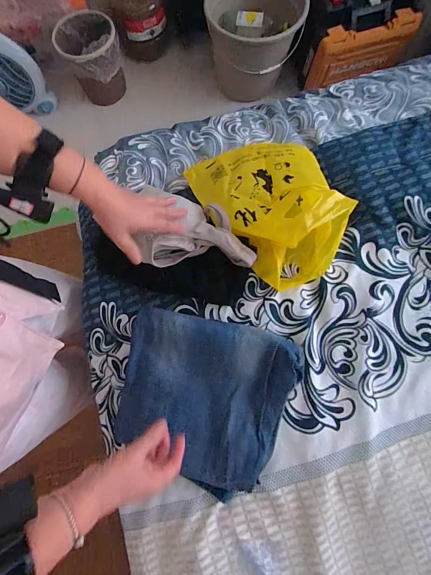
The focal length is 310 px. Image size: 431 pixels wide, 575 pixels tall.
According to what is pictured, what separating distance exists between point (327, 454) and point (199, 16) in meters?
1.55

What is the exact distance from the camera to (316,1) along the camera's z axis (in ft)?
3.65

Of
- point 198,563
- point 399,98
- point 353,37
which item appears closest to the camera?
point 198,563

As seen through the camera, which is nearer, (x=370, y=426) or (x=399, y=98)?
(x=370, y=426)

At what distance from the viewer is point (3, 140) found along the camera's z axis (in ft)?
0.93

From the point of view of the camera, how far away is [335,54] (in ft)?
3.80

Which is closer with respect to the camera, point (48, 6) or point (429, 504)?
point (429, 504)

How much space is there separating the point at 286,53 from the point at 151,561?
150.0 centimetres

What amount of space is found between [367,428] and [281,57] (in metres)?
1.27

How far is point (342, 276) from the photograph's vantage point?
1.811 feet

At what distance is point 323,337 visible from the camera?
0.54 meters

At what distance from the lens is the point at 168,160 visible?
615 millimetres

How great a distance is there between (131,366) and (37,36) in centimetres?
151.3

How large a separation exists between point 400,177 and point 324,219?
26.9 cm

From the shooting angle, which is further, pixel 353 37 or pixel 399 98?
pixel 353 37

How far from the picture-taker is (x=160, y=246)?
51.1 centimetres

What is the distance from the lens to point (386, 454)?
1.704ft

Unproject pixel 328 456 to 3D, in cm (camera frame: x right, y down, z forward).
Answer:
(16.7, 25.1, 51.3)

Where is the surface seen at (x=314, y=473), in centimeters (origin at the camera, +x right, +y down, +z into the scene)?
(14.6, 27.4, 51.0)

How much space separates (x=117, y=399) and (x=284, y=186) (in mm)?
476

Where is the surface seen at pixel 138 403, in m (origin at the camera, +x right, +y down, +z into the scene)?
(-0.135, 0.195, 0.545)

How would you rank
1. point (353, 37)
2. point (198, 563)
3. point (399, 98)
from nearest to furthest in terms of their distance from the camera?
1. point (198, 563)
2. point (399, 98)
3. point (353, 37)

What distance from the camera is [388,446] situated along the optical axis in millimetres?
522
